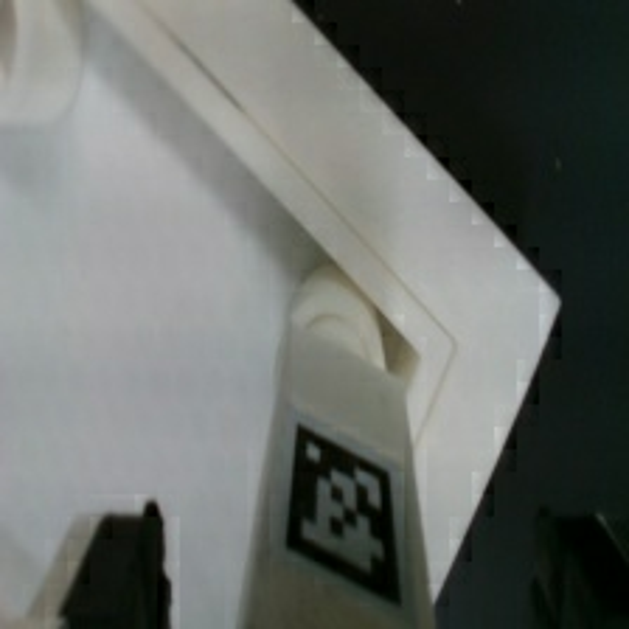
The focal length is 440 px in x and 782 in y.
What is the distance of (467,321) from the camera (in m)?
0.125

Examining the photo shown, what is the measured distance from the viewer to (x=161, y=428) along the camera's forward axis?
164 mm

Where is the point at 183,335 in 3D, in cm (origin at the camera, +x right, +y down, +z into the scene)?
(-4.8, 0.5, 15.9)

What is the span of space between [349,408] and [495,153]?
0.081m

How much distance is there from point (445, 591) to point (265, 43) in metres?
0.126

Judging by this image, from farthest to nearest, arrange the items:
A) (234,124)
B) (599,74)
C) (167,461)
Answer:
(167,461) → (599,74) → (234,124)

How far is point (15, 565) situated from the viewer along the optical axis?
0.175 m

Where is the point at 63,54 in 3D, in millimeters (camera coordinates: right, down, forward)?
(-79, -45, 138)

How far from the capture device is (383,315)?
136 millimetres

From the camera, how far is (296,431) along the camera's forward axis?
90 mm

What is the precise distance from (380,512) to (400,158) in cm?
5.8

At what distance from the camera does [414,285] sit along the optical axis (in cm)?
12.5

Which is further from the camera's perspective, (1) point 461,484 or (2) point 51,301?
(2) point 51,301

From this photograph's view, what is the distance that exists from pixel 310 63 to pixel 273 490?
0.222ft

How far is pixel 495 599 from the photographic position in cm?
16.6

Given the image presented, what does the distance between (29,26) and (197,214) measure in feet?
0.183

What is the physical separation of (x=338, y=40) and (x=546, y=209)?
75 millimetres

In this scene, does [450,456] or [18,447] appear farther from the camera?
[18,447]

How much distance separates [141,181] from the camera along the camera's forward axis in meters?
0.153

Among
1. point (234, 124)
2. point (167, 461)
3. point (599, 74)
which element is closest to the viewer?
point (234, 124)

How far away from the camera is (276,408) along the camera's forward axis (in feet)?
0.317

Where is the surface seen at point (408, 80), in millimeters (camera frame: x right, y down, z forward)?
(29, -42, 145)

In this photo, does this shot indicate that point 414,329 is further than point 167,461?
No
